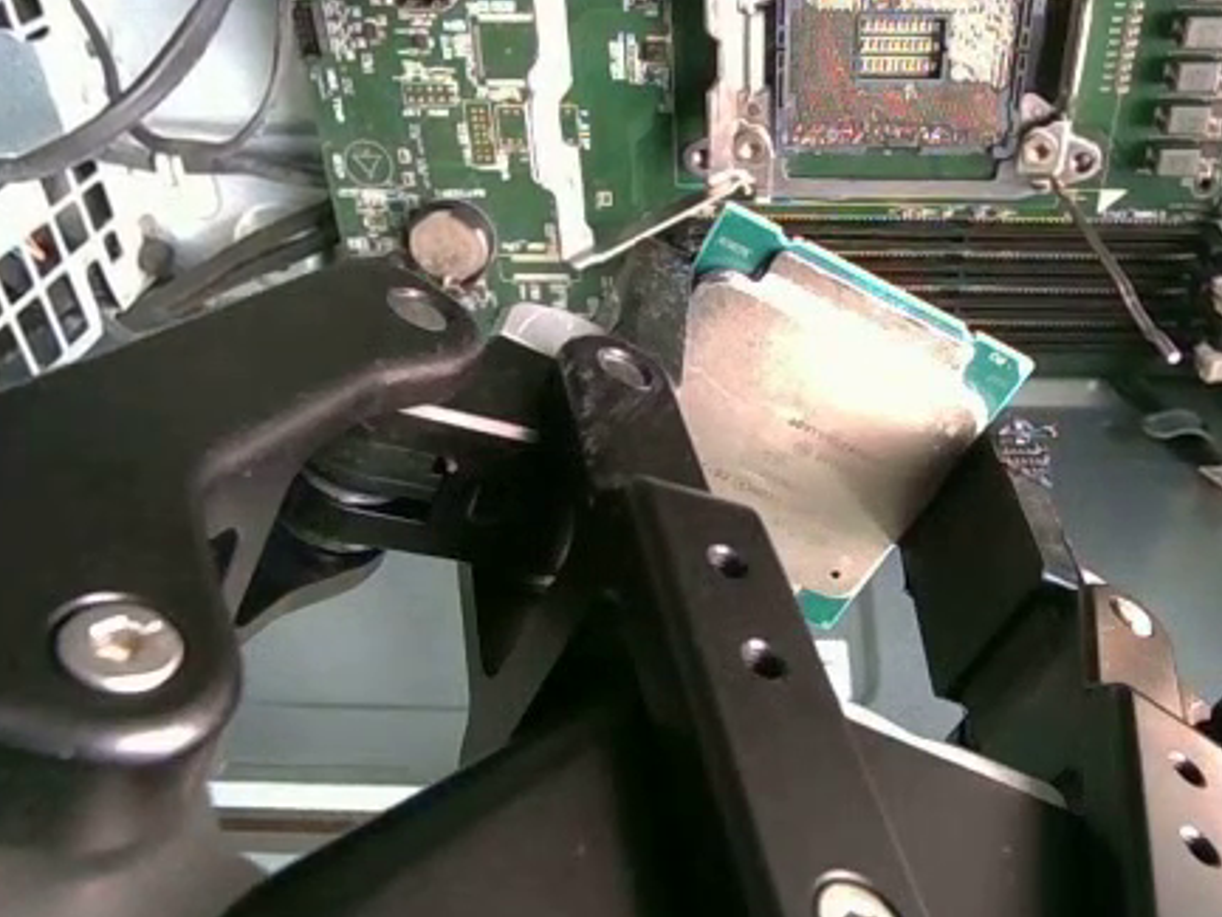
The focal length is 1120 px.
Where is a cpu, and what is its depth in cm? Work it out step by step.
Pixel: (819, 413)
Opposite edges: (688, 309), (926, 495)
Size in pixels = √((926 − 688)² + (495 − 309)²) = 302 px
Physical size ≈ 4.0 cm
Distance = focal length × physical size / size in pixels = 1120 × 4.0 / 302 = 14.8 cm
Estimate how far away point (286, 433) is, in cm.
8.7
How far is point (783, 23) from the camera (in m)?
0.256
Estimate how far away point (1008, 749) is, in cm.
11.2
